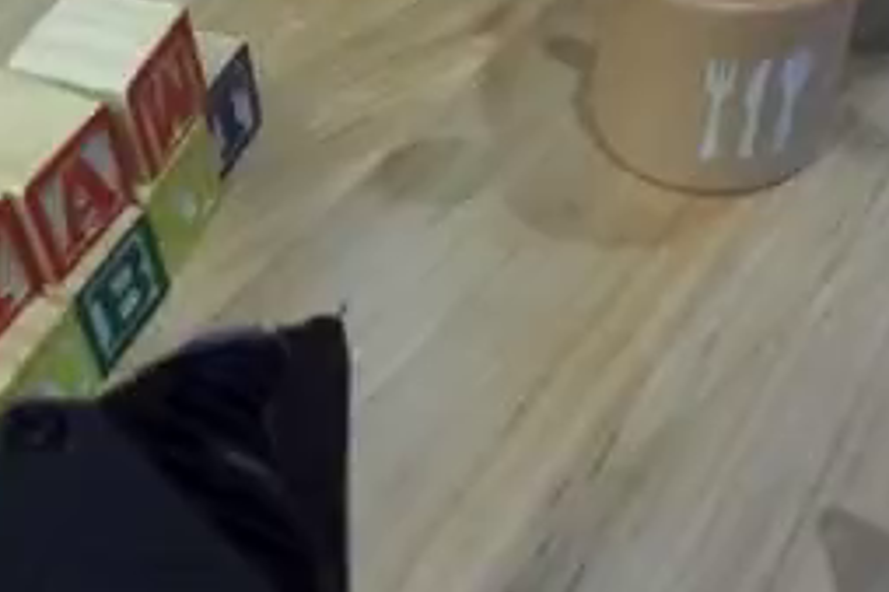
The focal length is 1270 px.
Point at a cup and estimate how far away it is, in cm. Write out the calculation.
Position in the image: (715, 85)
Edges: (602, 2), (845, 51)
Size in the image = sqrt((845 - 602)^2 + (51 - 2)^2) = 248 px
Real size ≈ 5.7 cm
Distance = focal length * real size / size in the image = 1270 * 5.7 / 248 = 29.2 cm
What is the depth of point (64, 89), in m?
0.271
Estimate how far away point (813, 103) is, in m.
0.302
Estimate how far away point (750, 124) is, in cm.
29.8
